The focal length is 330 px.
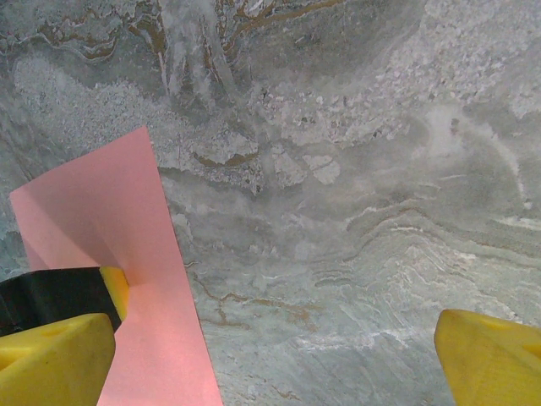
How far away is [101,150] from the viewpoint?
0.702 feet

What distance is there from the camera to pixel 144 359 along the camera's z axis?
23.2cm

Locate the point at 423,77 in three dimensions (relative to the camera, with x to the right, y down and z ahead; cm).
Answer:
(5.3, -4.4, 11.5)

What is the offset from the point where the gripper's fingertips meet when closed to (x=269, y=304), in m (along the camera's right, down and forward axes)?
(-0.002, 0.016, 0.073)

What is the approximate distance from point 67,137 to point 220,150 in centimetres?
13.7

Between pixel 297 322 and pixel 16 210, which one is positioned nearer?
pixel 297 322

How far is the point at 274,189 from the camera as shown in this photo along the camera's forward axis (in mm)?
153

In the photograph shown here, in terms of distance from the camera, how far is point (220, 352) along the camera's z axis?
0.625ft

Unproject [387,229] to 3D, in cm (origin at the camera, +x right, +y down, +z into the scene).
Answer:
(4.6, 1.0, 13.0)

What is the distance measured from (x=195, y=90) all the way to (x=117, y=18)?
0.232 feet

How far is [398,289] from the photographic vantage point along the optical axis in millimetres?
132

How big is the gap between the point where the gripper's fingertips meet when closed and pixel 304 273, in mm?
61

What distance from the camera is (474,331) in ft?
0.254

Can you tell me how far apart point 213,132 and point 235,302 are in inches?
3.56

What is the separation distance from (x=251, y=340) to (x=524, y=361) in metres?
0.135

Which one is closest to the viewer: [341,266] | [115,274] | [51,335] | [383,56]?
[51,335]

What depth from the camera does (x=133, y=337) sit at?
0.765ft

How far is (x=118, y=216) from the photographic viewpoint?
0.217 meters

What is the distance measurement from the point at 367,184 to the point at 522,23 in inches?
2.70

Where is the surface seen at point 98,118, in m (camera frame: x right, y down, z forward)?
(-0.111, -0.054, 0.210)

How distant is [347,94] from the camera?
0.423ft

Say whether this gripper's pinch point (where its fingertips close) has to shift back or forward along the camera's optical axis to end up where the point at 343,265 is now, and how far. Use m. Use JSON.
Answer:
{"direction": "forward", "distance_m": 0.049}

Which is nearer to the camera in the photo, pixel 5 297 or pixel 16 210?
pixel 5 297

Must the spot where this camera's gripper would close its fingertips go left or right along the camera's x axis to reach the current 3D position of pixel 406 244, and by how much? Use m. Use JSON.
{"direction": "right", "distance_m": 0.051}

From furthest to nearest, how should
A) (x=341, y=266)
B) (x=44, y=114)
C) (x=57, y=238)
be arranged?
(x=57, y=238)
(x=44, y=114)
(x=341, y=266)

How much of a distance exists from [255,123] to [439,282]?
10.1 centimetres
